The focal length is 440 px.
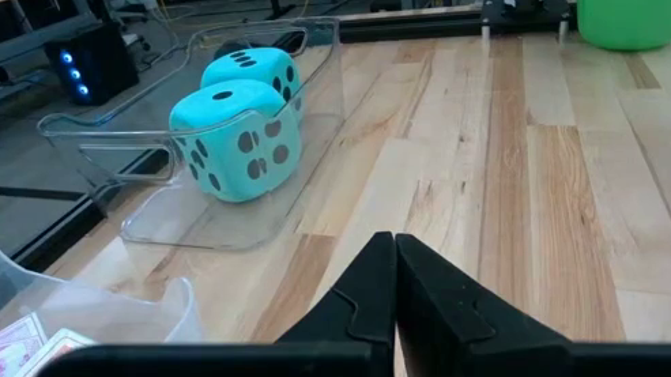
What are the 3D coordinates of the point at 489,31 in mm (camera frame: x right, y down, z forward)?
(229, -233, 639)

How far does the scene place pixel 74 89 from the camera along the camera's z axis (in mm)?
3509

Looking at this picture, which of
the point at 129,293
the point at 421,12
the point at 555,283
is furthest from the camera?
the point at 421,12

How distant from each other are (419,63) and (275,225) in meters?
0.361

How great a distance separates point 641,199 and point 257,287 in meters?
0.276

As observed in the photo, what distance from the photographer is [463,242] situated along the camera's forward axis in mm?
300

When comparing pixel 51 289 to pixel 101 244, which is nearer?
pixel 51 289

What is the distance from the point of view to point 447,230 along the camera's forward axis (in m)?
0.314

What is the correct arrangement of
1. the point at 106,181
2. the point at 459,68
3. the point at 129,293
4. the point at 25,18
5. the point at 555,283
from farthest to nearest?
the point at 25,18
the point at 459,68
the point at 106,181
the point at 129,293
the point at 555,283

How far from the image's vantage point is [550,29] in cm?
61.3

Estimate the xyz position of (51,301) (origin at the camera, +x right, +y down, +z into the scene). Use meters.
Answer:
(-0.180, 0.071, 0.287)

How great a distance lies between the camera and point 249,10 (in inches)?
201.15

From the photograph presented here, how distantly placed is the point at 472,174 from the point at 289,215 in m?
0.156

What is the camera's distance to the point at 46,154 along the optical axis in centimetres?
283.4

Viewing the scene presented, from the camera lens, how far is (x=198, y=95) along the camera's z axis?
0.385m

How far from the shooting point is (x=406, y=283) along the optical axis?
8.4 cm

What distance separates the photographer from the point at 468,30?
0.668 meters

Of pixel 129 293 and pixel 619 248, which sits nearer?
pixel 619 248

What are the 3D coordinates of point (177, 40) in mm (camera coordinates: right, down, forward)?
(-1640, -1549, 4625)

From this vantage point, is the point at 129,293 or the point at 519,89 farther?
the point at 519,89

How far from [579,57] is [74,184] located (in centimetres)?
255.4

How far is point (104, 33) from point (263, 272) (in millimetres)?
3862

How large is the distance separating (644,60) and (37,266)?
643 millimetres
